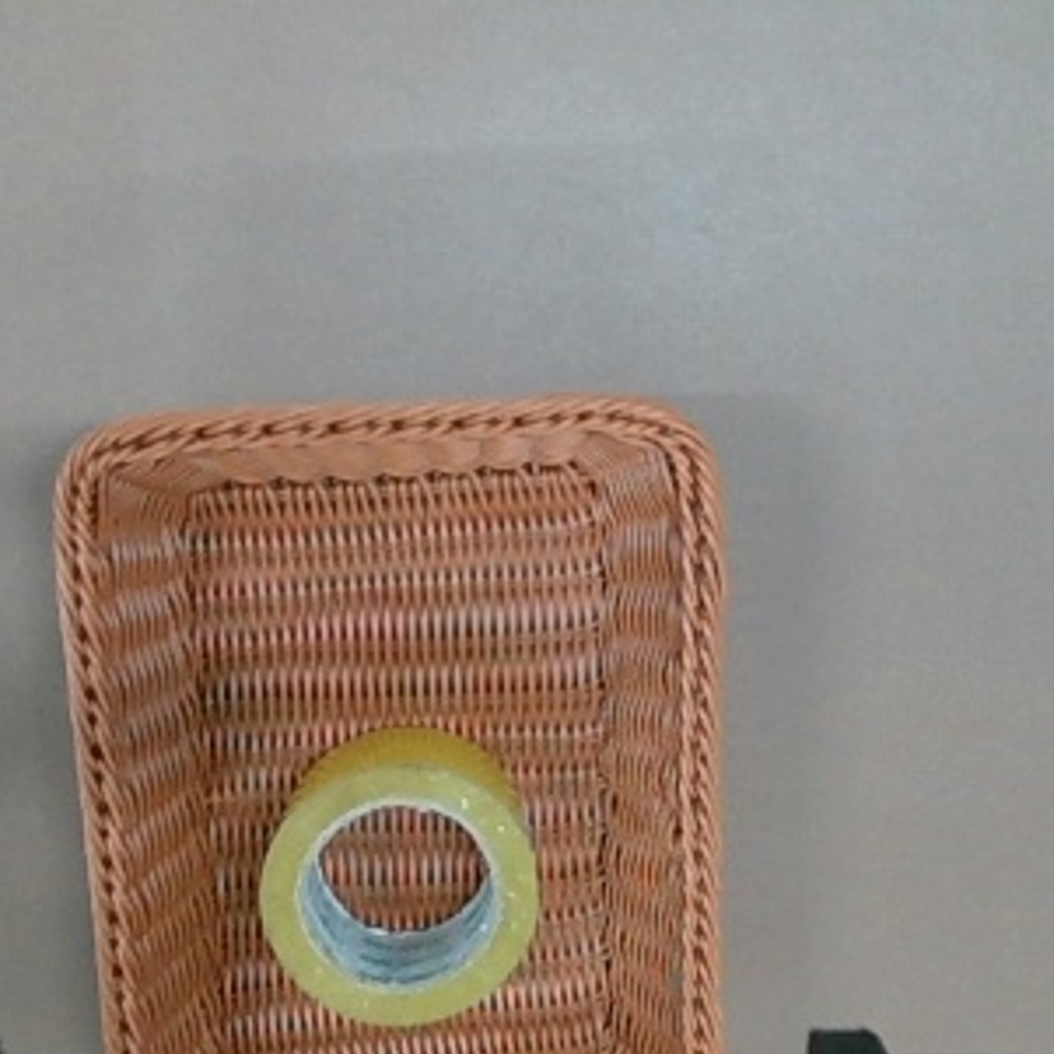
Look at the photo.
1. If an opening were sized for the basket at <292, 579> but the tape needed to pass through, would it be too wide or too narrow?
Too wide
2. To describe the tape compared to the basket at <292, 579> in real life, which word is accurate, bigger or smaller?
Smaller
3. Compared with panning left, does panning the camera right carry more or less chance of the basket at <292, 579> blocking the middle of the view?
Less
